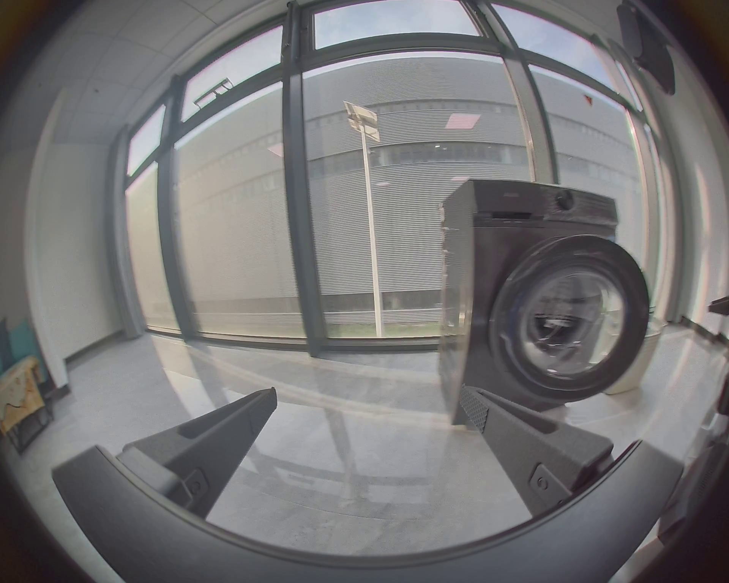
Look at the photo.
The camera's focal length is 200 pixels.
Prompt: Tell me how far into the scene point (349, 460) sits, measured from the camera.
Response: About 53.5 centimeters.

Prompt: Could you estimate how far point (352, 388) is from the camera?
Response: Depth: 90.5 centimeters.

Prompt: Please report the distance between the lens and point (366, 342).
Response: Somewhere near 124.1 centimeters.

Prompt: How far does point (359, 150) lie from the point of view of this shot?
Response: 98.0 centimeters or so.

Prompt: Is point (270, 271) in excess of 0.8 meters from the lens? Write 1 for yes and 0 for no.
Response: 1

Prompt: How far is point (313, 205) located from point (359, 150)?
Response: Best guess: 42.2 centimeters.

